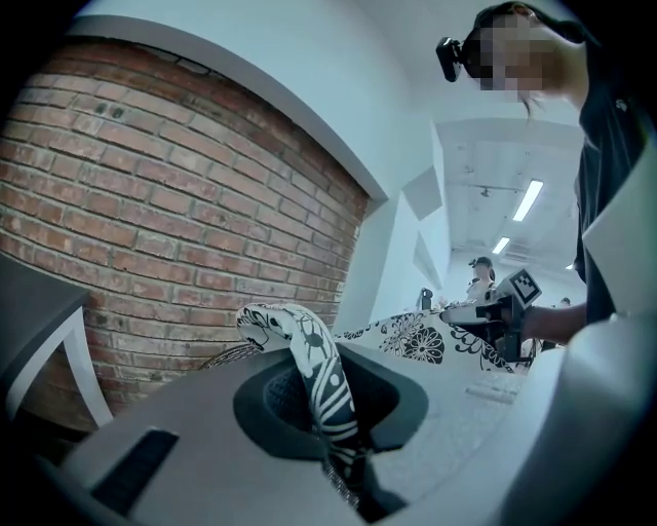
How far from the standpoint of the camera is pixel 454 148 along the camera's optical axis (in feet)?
5.183

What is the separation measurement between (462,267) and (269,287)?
5.528m

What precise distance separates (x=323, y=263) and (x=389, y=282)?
1.214ft

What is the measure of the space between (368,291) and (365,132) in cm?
74.6

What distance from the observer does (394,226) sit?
744 mm

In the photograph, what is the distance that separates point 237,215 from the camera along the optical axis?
423mm

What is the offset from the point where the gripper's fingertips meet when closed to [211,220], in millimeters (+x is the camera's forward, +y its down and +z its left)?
(263, -178, 337)

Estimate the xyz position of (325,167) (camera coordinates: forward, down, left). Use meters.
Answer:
(0.623, -0.426, 0.009)

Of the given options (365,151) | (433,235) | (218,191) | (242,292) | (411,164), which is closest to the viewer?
(218,191)

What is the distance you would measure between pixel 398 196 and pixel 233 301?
2.903ft

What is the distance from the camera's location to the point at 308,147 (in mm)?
541

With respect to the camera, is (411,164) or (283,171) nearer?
(283,171)

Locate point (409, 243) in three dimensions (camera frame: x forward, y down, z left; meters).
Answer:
(0.925, -0.130, -0.519)

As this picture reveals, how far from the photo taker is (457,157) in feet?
5.552

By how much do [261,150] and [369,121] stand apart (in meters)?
0.517

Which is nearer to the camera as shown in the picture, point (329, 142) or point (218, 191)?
point (218, 191)

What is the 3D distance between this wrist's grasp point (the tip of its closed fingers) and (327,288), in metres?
0.650

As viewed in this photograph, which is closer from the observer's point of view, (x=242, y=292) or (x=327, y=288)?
(x=242, y=292)

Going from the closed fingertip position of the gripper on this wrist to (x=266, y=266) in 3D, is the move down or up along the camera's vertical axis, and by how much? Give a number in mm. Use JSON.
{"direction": "up", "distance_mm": 45}

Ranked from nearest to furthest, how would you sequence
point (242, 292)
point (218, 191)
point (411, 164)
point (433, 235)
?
point (218, 191) → point (242, 292) → point (411, 164) → point (433, 235)

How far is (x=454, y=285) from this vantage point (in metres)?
4.011

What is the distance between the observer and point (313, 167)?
0.578 meters

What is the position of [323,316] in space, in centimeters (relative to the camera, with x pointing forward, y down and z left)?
(77.2, 27.1, 2.1)

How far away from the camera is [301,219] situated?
58.7 cm

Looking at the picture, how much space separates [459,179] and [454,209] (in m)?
0.961

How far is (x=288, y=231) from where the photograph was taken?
560 mm

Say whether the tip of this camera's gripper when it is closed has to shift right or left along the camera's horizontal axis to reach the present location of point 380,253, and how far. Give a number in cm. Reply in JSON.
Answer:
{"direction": "right", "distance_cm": 25.5}
